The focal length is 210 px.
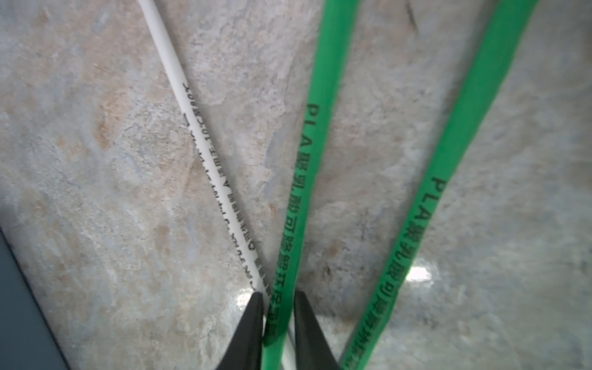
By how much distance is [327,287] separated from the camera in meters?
0.092

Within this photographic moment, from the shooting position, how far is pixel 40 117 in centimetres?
12.2

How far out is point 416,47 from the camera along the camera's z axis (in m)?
0.068

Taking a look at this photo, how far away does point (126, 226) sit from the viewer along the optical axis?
0.119 m

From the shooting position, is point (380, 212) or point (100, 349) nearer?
point (380, 212)

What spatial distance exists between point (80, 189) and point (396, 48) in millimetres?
175

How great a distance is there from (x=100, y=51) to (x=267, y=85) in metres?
0.089

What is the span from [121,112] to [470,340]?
7.12 inches

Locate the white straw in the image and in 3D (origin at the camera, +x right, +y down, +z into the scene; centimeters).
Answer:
(205, 137), at (-3.5, -2.0, 9.3)

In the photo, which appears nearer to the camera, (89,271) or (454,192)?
(454,192)

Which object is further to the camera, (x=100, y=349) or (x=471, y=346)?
(x=100, y=349)

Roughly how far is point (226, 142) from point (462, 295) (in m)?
0.110

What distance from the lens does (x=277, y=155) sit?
8.8 centimetres

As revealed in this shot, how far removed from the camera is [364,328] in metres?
0.088

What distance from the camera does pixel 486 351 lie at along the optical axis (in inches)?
3.11

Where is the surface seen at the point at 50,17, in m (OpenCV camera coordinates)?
(-0.120, -0.081, 0.107)

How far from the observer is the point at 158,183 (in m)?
0.107

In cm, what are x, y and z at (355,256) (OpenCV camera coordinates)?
(3.0, 2.8, 8.6)
